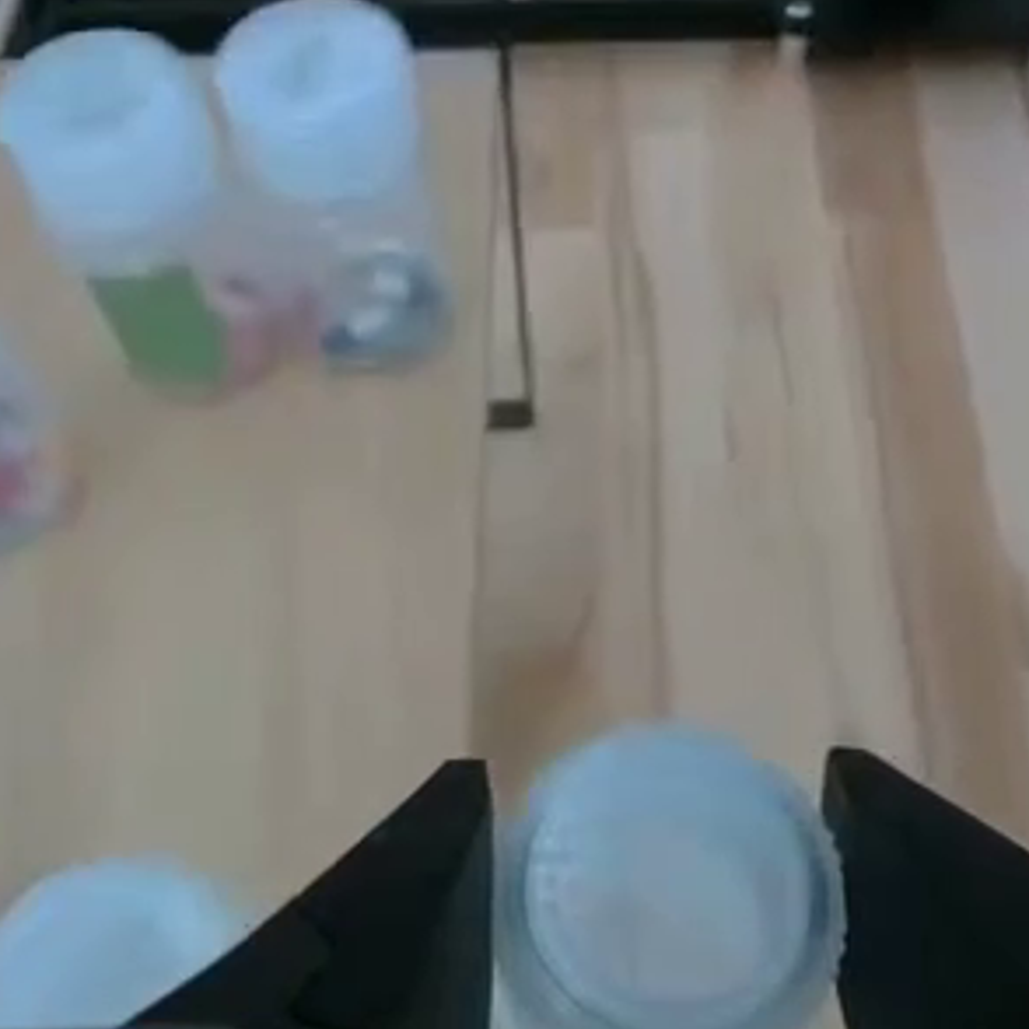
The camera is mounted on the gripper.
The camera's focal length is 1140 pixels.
An arrow in the image starts at the white cap near (313, 61) and ends at the small pale translucent bottle near (103, 131). Ignoring vertical movement, which way does it point, right or left? Answer: left
In standard image pixel coordinates, would the check x(the white cap near (313, 61)) > x(the small pale translucent bottle near (103, 131)) pass? Answer: yes
